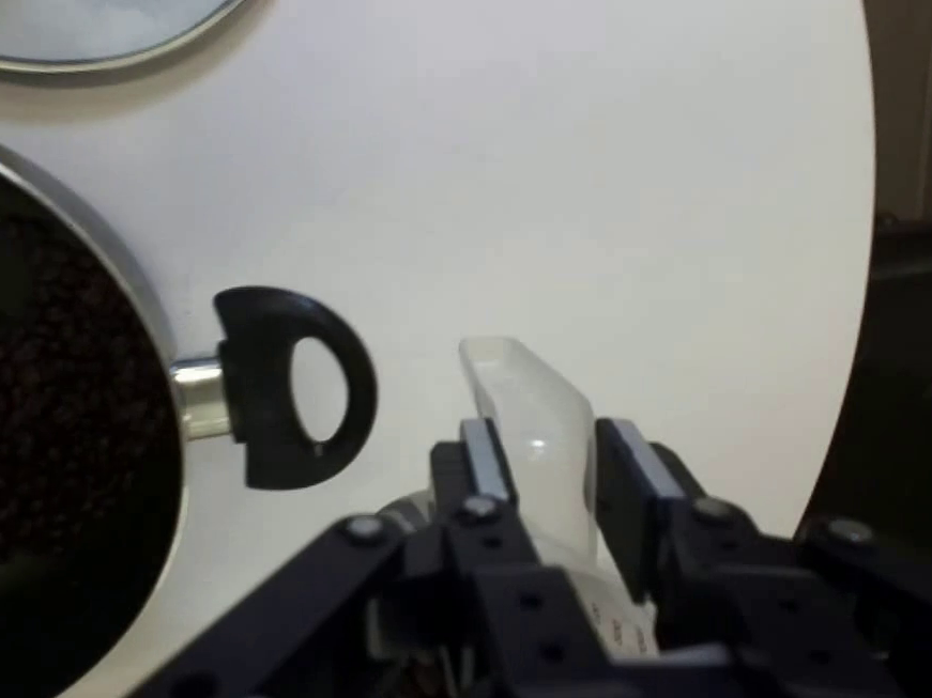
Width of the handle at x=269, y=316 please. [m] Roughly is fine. Roughly 0.06 metres
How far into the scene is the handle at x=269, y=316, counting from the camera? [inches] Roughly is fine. Roughly 11 inches
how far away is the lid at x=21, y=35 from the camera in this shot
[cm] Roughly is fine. Roughly 33 centimetres
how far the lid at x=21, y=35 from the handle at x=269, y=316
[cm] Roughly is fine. Roughly 17 centimetres
